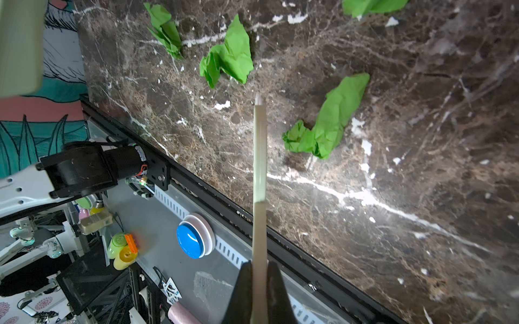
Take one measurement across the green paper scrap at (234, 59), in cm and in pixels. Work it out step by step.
Real span ≈ 5.4 cm
Edge pixels: (216, 45), (250, 71)
Span in the image = √((250 - 216)² + (71 - 45)²) = 43 px
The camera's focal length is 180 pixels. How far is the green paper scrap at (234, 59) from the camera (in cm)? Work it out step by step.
Depth = focal length · real span / span in the image = 180 · 5.4 / 43 = 22.6 cm
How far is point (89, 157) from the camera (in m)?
0.323
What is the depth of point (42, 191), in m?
0.291
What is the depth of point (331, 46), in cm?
17.8
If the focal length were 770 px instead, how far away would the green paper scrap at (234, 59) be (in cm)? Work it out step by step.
Depth = focal length · real span / span in the image = 770 · 5.4 / 43 = 96.7 cm
